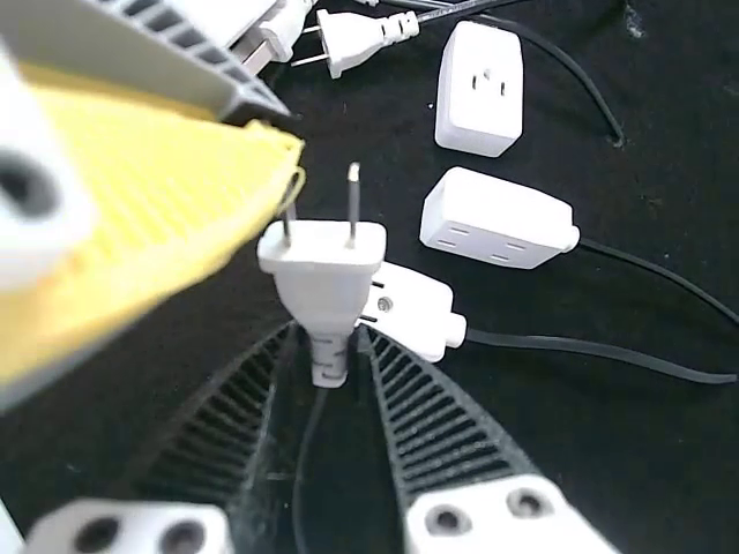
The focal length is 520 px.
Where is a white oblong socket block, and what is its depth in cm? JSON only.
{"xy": [499, 219], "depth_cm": 17.8}
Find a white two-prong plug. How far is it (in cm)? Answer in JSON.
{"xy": [325, 261], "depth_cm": 10.3}
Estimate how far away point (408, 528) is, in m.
0.071
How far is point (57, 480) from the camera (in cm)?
15.5
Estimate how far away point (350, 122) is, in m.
0.204
